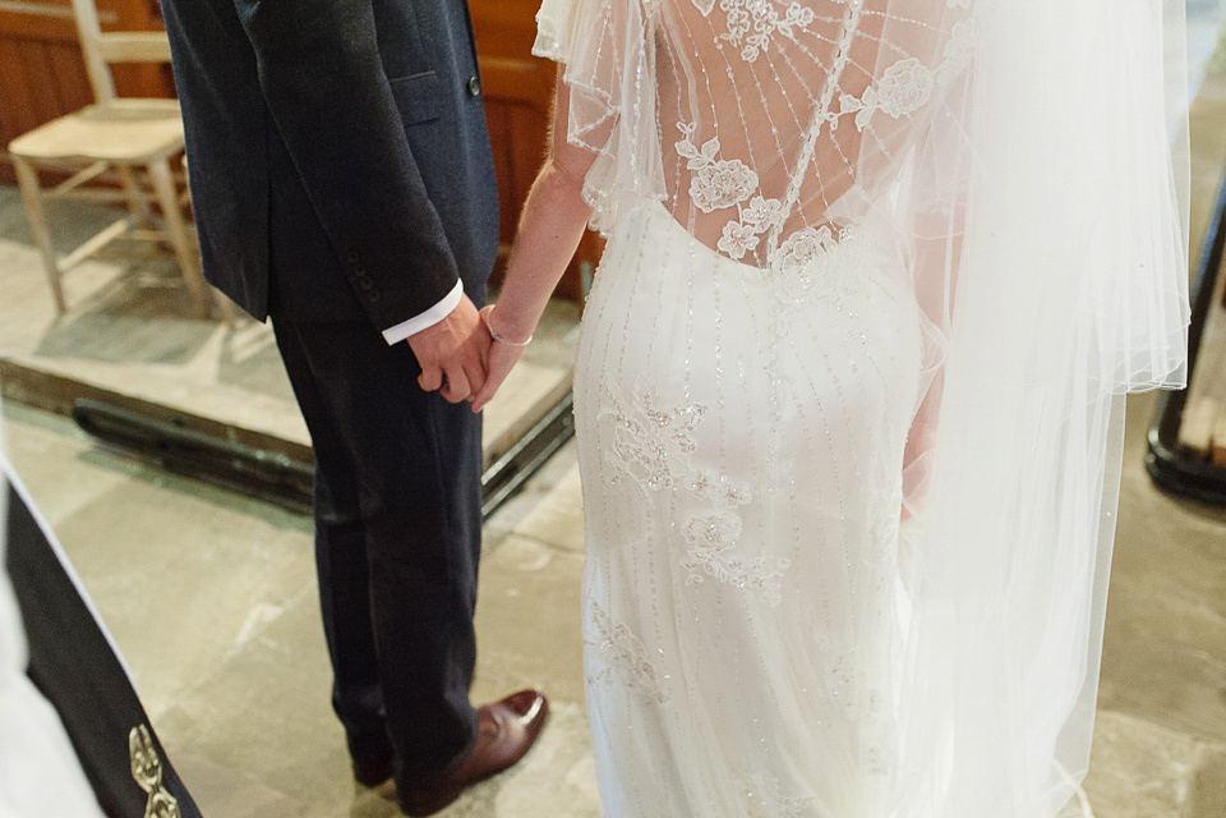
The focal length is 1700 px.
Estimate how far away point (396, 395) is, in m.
2.026
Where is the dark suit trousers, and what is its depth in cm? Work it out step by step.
Location: (392, 541)
Opposite edges: (358, 322), (427, 779)
Size in pixels = sqrt((427 - 358)^2 + (779 - 322)^2) = 462 px
Physical size: about 58.5 cm
Depth = focal length * physical size / size in pixels = 1700 * 58.5 / 462 = 215.3 cm
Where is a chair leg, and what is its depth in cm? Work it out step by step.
Location: (179, 234)
Opposite edges: (156, 160), (206, 317)
Size in pixels = sqrt((206 - 156)^2 + (317 - 160)^2) = 165 px
Physical size: about 36.0 cm
Depth = focal length * physical size / size in pixels = 1700 * 36.0 / 165 = 370.9 cm
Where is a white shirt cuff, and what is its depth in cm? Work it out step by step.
Location: (425, 317)
Opposite edges: (387, 341), (462, 293)
Size in pixels = sqrt((462 - 387)^2 + (341 - 293)^2) = 89 px
Physical size: about 10.2 cm
Depth = focal length * physical size / size in pixels = 1700 * 10.2 / 89 = 194.8 cm
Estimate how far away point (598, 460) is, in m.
1.931
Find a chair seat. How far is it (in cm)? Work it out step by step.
Location: (107, 133)
Opposite edges: (9, 146), (181, 124)
Size in pixels = sqrt((181 - 9)^2 + (146 - 124)^2) = 173 px
Physical size: about 37.8 cm
Depth = focal length * physical size / size in pixels = 1700 * 37.8 / 173 = 371.4 cm
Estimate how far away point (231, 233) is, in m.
1.971
